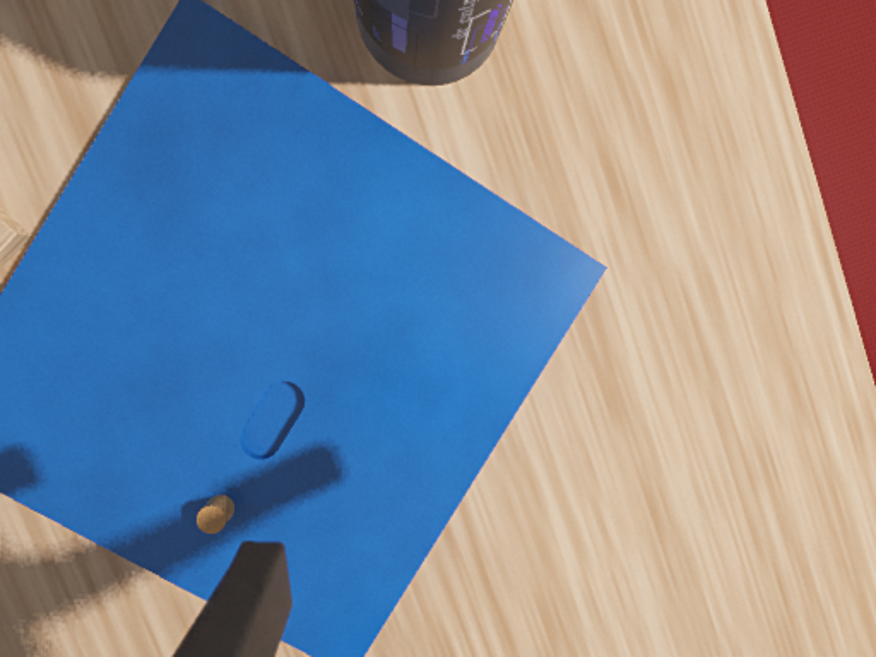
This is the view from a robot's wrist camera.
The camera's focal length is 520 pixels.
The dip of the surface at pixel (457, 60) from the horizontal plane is 89 degrees.
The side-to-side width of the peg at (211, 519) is 1 cm.
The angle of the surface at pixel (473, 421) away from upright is 90 degrees.
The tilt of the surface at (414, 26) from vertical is 0 degrees.
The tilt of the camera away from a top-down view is 6 degrees.
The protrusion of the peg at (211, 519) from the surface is 1 cm.
